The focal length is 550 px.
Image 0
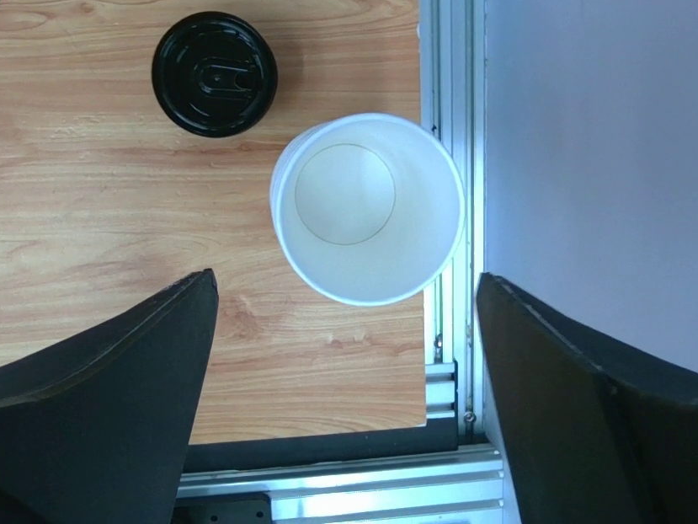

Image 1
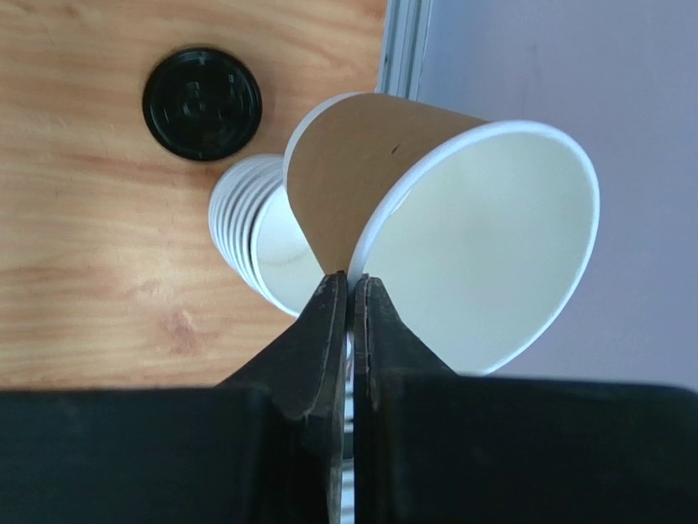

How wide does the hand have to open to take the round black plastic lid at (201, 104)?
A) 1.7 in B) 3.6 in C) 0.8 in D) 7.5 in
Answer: B
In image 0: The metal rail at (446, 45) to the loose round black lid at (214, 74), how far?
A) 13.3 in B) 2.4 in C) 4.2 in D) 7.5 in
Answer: D
